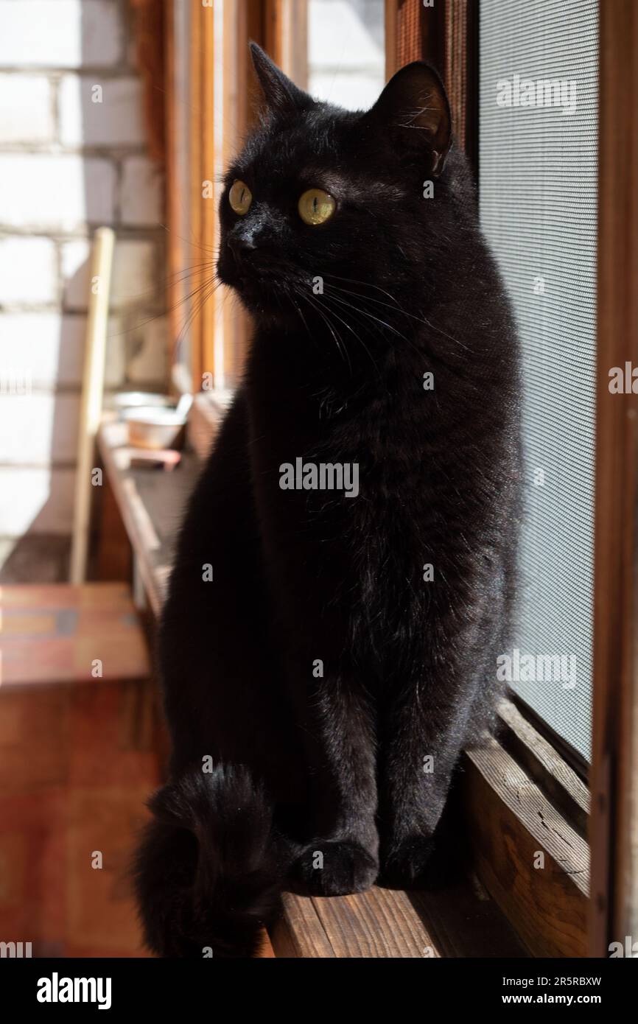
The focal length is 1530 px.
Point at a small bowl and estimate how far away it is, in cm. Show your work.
Pixel: (155, 427)
Edges: (122, 418), (183, 431)
Size in the image = √((183 - 122)² + (431 - 418)²) = 62 px
Physical size ≈ 11.1 cm
Depth = focal length × physical size / size in the image = 1530 × 11.1 / 62 = 273.9 cm
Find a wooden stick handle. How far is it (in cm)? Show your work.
Pixel: (92, 393)
Edges: (76, 580), (104, 228)
Size in the image = √((104 - 76)² + (580 - 228)²) = 353 px
Physical size ≈ 74.9 cm
Depth = focal length × physical size / size in the image = 1530 × 74.9 / 353 = 324.6 cm
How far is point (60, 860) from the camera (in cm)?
273.5
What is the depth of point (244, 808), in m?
1.225
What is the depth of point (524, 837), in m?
1.207
